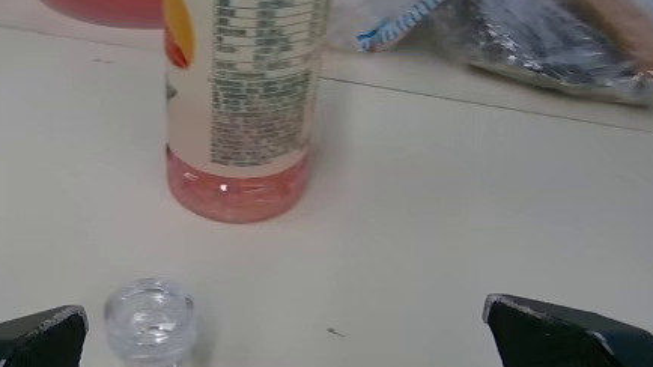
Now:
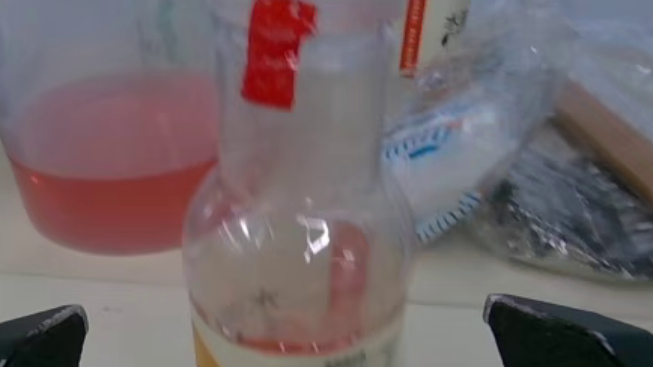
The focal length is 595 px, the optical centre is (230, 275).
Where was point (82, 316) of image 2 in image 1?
on the gripper
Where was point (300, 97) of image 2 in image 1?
out of view
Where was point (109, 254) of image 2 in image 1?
[104, 25]
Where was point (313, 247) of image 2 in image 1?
out of view
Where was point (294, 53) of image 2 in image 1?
out of view
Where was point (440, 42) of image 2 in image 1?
out of view
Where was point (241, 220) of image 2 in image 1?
out of view
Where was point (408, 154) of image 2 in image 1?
out of view
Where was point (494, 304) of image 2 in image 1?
on the gripper
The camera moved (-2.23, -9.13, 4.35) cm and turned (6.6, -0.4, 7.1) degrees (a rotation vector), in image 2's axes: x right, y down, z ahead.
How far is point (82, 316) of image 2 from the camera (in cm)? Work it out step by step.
Match in image 1: it moves with the camera, so can't triangulate
Depth: about 10.2 cm
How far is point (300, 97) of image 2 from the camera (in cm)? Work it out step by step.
Match in image 1: out of view, so can't triangulate
Depth: about 11.0 cm
